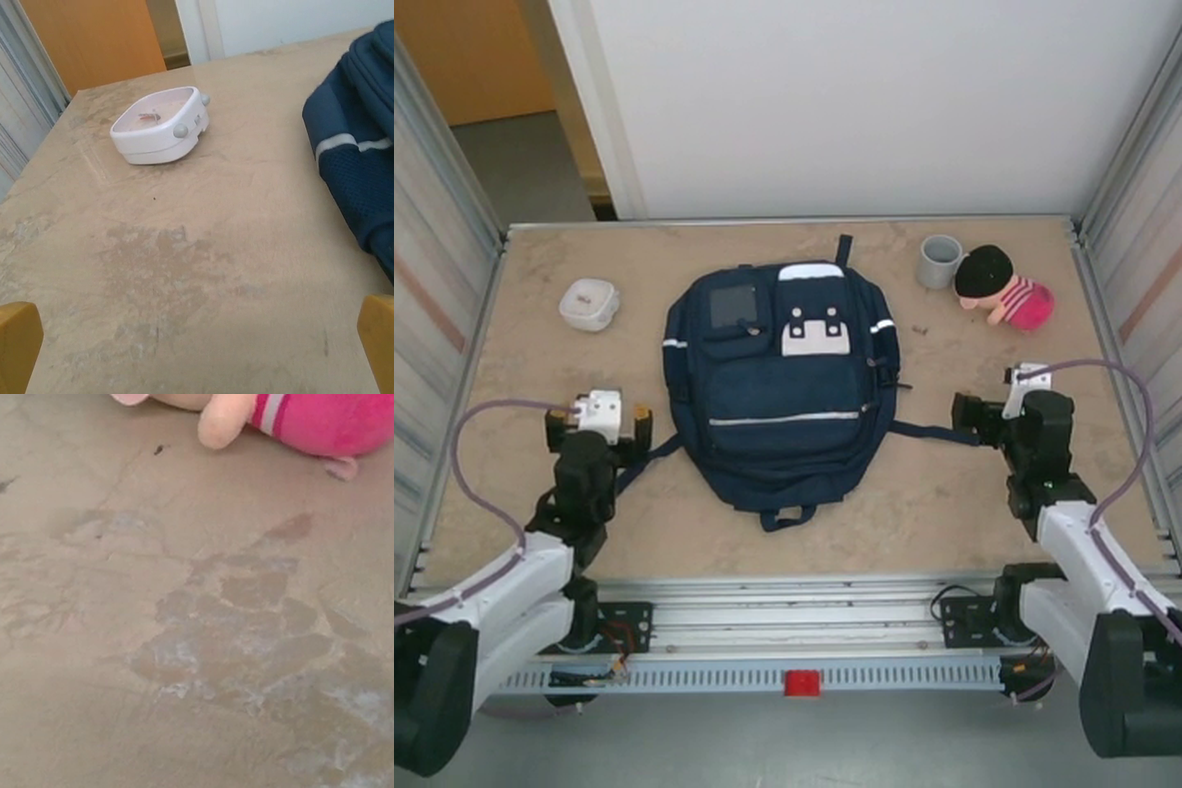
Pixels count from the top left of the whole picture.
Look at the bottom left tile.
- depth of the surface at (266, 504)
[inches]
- The range from the camera to the surface at (266, 504) is 10.9 in.
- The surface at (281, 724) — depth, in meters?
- From where the picture was taken, the surface at (281, 724) is about 0.206 m away.
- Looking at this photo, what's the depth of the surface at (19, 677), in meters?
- In this image, the depth of the surface at (19, 677) is roughly 0.212 m.
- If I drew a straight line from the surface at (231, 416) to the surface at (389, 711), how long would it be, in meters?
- As the crow flies, the surface at (231, 416) to the surface at (389, 711) is 0.153 m.
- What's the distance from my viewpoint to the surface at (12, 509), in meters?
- The camera is separated from the surface at (12, 509) by 0.269 m.
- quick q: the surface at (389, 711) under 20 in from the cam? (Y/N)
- Y
